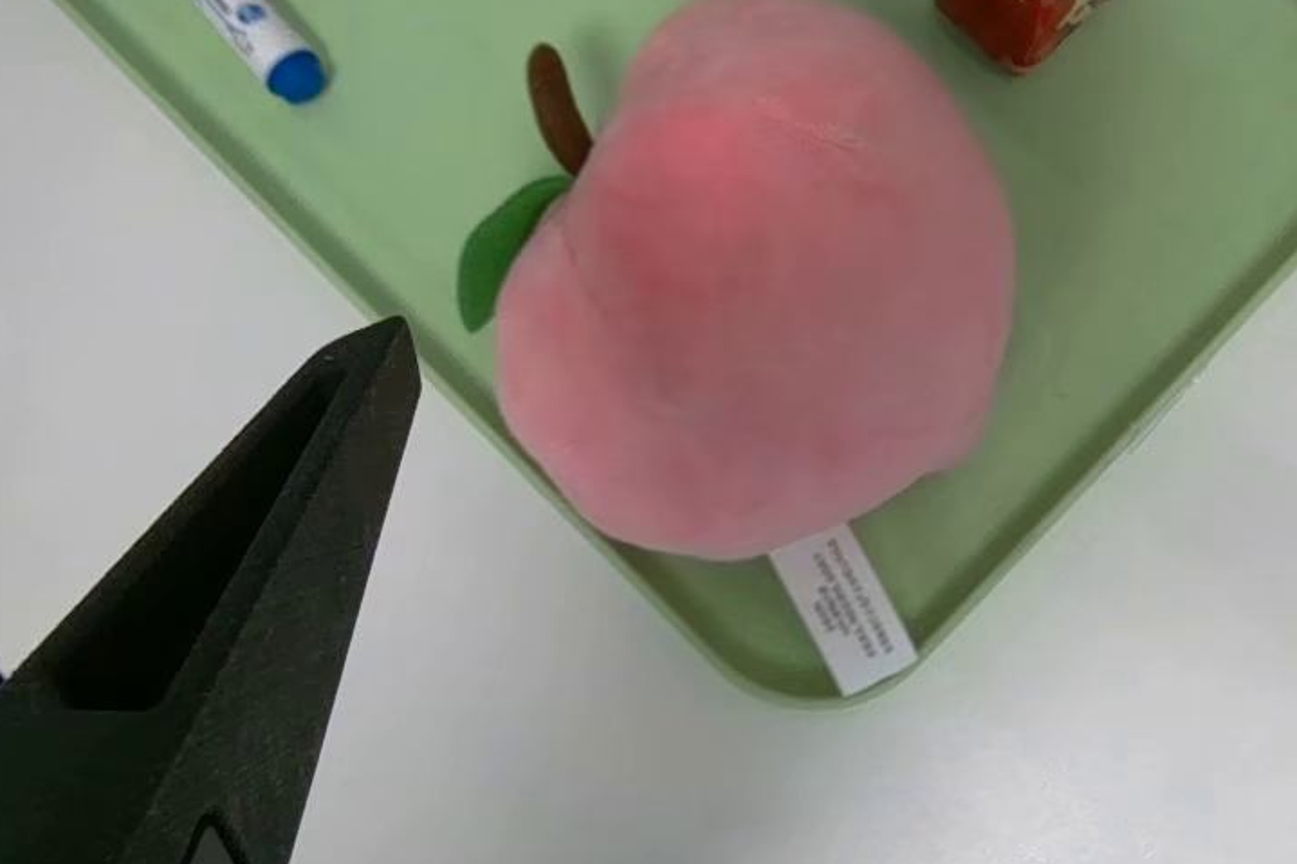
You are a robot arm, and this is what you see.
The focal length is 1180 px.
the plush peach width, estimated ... 0.10m
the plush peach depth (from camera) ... 0.21m
